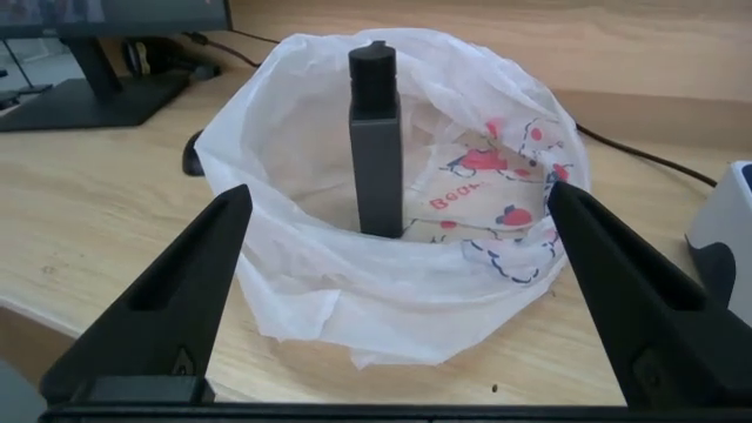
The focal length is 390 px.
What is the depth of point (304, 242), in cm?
23.0
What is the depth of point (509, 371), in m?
0.214
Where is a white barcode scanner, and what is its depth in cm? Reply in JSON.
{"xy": [723, 235], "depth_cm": 23.0}
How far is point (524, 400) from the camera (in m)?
0.203
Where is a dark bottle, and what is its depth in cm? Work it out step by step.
Position in the image: (376, 140)
Edges: (351, 141), (401, 139)
Span in pixels = √((401 − 351)² + (141 − 139)²) = 50 px
Actual span ≈ 3.3 cm
Depth = focal length × actual span ÷ span in pixels = 390 × 3.3 ÷ 50 = 25.7 cm
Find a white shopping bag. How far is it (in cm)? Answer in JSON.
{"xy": [351, 317], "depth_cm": 21.3}
